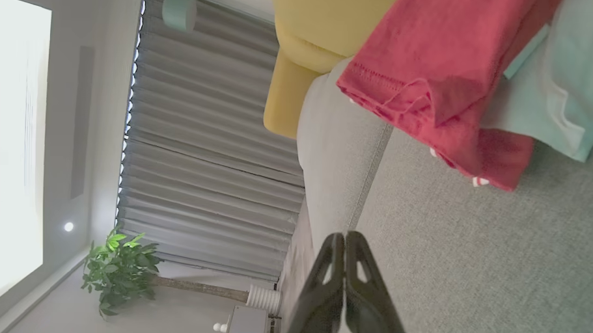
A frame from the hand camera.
**Question:** The point at (91, 312) and the point at (267, 184): distance (m)? Answer in JSON.
**Answer:** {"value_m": 2.08}

**Question:** How far away does the point at (233, 190) sit from the point where this was shot (m)? Answer in JSON.
**Answer:** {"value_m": 3.85}

**Question:** Can you see whether the point at (9, 131) or the point at (267, 184) is farther from the camera? Answer in JSON.
**Answer:** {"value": "point at (267, 184)"}

